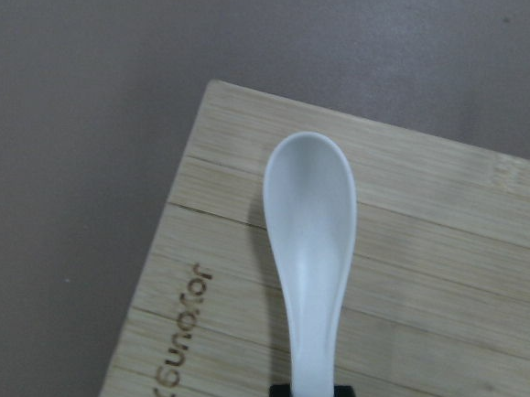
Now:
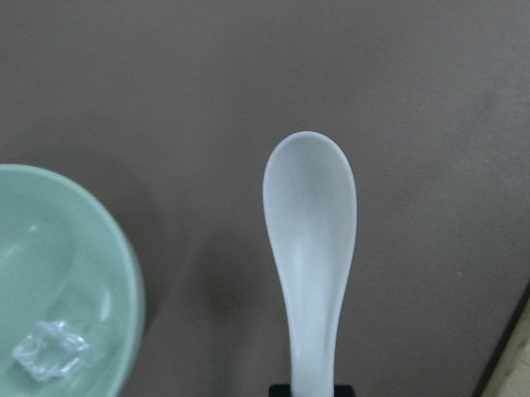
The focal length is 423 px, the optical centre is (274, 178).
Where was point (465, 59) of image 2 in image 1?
[58, 32]
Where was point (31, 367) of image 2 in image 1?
out of view
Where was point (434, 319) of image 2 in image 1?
[40, 345]
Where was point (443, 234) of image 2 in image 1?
[44, 240]
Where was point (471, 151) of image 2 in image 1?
[72, 134]
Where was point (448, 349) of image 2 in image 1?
[59, 375]
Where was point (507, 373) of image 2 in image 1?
[101, 387]
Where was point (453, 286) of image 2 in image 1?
[60, 298]
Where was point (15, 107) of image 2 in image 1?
out of view
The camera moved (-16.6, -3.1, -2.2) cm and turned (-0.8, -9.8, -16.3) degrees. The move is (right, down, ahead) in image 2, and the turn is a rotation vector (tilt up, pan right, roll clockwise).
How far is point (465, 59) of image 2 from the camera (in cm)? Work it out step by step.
Same point in image 1: (58, 32)
Lens distortion: small
With the camera's turn undone = (58, 32) rotated by (0.8, 9.8, 16.3) degrees = (187, -8)
Parallax in x = 187 − 465 = -278 px
Pixels from centre = 187 − 274 = -87 px
Depth = (focal length × move right − pixels from centre × move ahead) / parallax = (423 × (-16.6) − (-87) × (-2.2)) / (-278) = (-7021.8 − 191.4) / (-278) = -7213.2 / (-278) = 25.9 cm
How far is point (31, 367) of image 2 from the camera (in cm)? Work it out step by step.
Same point in image 1: out of view, so can't triangulate
Estimated depth ≈ 21.4 cm
